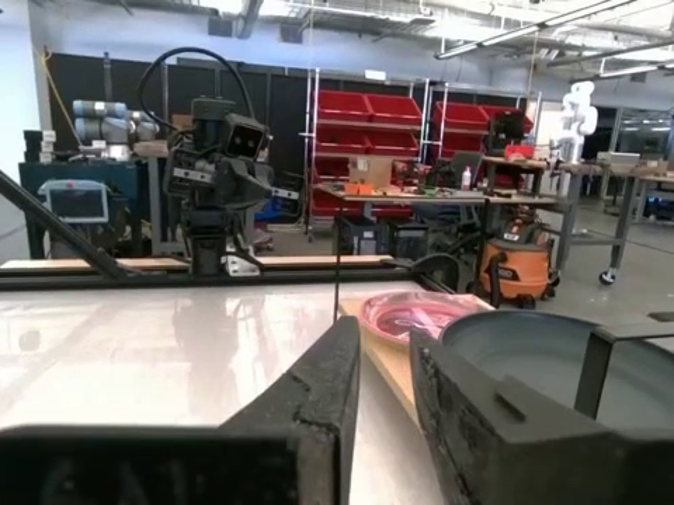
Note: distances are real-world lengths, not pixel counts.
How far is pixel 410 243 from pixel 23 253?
2765 mm

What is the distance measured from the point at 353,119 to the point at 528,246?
1.690 metres

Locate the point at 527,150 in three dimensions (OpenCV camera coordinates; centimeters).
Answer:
(153.7, -82.2, 367.4)

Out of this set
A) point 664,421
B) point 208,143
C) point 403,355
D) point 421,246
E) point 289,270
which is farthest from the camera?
point 421,246

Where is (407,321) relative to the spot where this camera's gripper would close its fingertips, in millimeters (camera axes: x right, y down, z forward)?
(69, 58, 397)

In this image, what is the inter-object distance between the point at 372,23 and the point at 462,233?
2.556 meters

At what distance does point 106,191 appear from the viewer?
2.378 meters

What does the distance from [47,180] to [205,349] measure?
2288mm

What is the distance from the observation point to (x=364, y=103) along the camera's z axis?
368.8cm

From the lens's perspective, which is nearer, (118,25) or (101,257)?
(101,257)

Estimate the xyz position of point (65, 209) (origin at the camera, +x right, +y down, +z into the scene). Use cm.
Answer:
(-141.1, -22.2, 233.2)

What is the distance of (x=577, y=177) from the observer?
3225mm

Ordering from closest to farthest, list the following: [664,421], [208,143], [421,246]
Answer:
1. [664,421]
2. [208,143]
3. [421,246]

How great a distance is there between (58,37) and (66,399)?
4.958 m

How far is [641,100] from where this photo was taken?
205.68 inches

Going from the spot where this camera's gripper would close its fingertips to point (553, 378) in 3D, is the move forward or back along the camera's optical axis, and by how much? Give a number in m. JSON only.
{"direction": "forward", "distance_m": 0.242}

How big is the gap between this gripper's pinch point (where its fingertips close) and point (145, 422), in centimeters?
35.1

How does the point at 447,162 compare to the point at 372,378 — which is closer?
the point at 372,378

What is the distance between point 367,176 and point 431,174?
1.664 ft

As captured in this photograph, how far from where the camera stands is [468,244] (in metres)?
3.315

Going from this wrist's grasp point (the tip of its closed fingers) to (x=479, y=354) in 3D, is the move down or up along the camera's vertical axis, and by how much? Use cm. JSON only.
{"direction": "down", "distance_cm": 6.0}

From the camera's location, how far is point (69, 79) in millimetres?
3436

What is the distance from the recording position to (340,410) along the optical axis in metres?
0.064

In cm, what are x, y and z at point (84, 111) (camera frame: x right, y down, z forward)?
(-130.5, -73.0, 232.7)

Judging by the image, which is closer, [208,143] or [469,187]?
[208,143]

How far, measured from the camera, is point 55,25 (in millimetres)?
4191

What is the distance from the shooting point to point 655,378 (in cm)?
34.9
